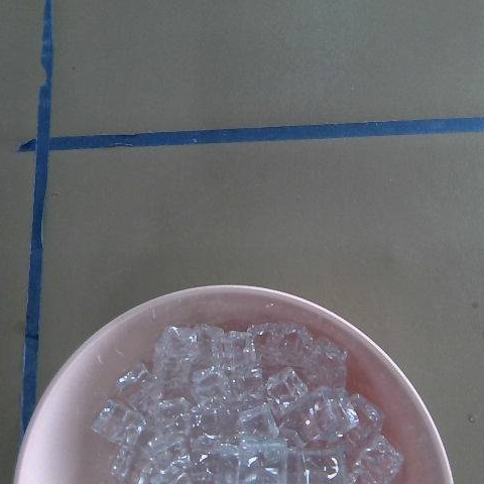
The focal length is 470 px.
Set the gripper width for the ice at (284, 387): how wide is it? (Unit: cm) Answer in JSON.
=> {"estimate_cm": 2.3}
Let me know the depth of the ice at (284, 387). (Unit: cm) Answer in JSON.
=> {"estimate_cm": 26.6}
